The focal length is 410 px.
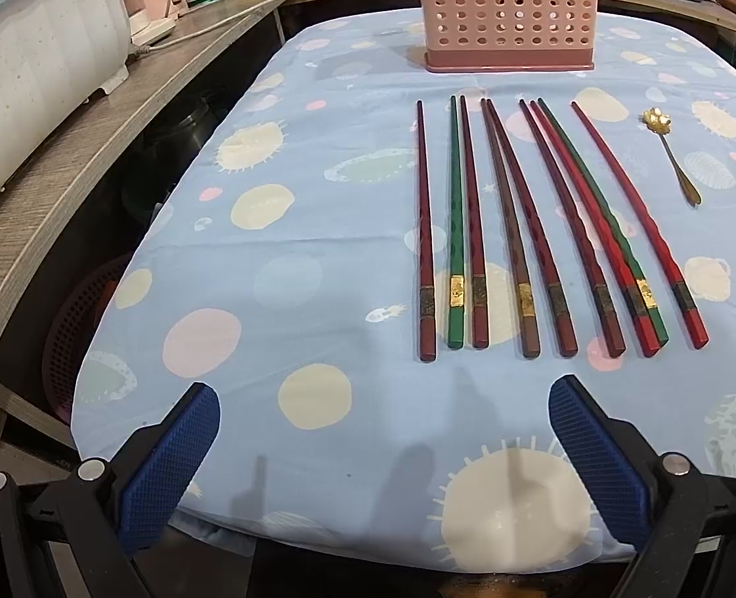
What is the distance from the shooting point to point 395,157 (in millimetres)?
280

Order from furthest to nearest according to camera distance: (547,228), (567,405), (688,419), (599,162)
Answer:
1. (599,162)
2. (547,228)
3. (688,419)
4. (567,405)

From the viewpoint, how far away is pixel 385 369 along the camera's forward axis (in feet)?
0.616

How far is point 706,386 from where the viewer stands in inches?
5.67

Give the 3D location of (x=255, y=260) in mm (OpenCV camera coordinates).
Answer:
(-70, -23, 243)

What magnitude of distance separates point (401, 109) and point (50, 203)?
0.983 ft

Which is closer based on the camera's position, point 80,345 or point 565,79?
point 565,79

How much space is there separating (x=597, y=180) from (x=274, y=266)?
0.221 metres

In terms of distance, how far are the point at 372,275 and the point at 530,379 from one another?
0.100m

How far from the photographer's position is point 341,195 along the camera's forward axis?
264 millimetres

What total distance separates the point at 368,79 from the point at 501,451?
1.190ft

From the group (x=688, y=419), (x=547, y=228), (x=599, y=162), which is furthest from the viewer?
(x=599, y=162)

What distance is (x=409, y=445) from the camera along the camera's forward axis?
0.165 m

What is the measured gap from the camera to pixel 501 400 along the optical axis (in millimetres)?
169

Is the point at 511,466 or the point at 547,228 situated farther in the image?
the point at 547,228

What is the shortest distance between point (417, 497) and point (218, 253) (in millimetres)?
191

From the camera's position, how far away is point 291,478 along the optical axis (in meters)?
0.164

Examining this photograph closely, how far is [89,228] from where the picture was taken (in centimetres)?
58.7

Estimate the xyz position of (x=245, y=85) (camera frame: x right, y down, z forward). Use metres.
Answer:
(-0.243, -0.411, 0.684)

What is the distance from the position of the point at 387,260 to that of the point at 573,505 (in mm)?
159

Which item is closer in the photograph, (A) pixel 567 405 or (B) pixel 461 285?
(A) pixel 567 405

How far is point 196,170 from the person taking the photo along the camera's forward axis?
0.321m

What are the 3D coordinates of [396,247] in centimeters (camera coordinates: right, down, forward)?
(1.6, -3.0, 23.1)
